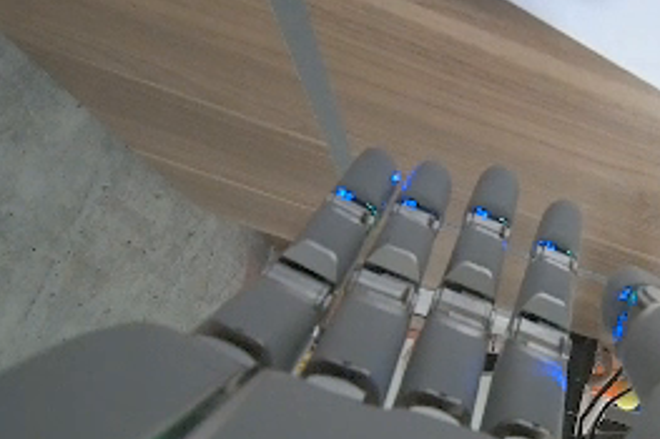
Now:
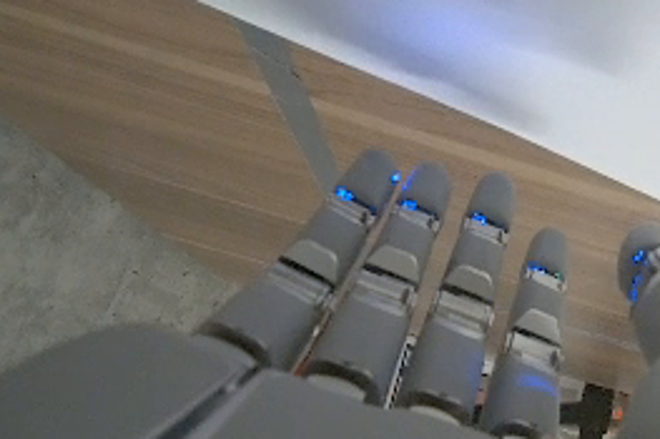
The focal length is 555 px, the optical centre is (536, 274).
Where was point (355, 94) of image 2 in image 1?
out of view
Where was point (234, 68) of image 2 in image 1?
out of view
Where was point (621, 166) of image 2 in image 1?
[628, 49]
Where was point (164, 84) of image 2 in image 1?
out of view
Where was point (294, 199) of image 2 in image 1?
[275, 100]
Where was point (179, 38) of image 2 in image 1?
out of view
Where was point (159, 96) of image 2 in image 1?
out of view
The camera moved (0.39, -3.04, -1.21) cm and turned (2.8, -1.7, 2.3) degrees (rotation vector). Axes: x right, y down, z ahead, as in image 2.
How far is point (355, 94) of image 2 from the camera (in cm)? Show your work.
Same point in image 1: out of view, so can't triangulate
Estimated depth ≈ 23.1 cm
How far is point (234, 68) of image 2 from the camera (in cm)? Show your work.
Same point in image 1: out of view, so can't triangulate
Estimated depth ≈ 23.5 cm
